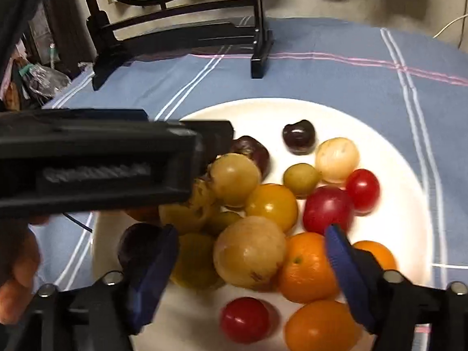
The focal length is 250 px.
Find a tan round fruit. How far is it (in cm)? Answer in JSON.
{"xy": [251, 250], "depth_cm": 12.6}
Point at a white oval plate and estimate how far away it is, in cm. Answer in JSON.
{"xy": [183, 347], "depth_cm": 12.5}
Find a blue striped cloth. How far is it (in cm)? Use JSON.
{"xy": [422, 92], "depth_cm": 26.7}
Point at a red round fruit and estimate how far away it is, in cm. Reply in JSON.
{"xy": [361, 186], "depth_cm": 16.8}
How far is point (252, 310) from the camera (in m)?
0.12
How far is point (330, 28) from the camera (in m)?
0.44
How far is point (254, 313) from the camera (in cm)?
12.1
